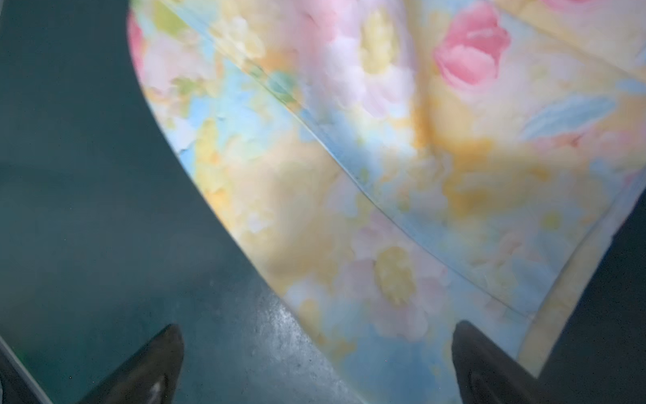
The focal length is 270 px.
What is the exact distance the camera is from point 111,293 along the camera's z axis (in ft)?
0.79

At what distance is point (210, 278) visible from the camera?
0.20 m

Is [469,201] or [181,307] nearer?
[469,201]

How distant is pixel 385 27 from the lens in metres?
0.12

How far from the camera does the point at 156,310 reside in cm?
21.9

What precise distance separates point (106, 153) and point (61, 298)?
14.8cm

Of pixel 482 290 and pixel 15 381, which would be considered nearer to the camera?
pixel 482 290

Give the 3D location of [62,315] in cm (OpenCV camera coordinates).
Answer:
(-26.4, 10.6, 27.1)

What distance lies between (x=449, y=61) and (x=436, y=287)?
0.10 meters

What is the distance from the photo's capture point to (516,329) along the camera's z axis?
0.412 feet

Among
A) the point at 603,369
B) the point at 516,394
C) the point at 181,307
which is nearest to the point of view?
the point at 516,394

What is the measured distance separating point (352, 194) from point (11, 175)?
465mm

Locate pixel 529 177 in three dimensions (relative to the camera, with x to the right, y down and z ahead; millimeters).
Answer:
(93, -11, 125)

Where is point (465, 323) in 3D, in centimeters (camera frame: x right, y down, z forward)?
(5.1, 4.1, 10.1)

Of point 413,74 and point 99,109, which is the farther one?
point 99,109

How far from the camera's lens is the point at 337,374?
0.527 ft

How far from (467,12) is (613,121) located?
2.90 inches

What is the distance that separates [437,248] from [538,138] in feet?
0.21

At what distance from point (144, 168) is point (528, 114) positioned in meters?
0.27

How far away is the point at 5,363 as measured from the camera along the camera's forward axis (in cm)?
29.8

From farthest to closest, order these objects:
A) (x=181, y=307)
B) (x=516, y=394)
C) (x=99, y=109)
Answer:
(x=99, y=109) → (x=181, y=307) → (x=516, y=394)

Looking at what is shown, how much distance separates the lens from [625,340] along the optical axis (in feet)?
0.38

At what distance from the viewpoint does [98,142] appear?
0.855 feet
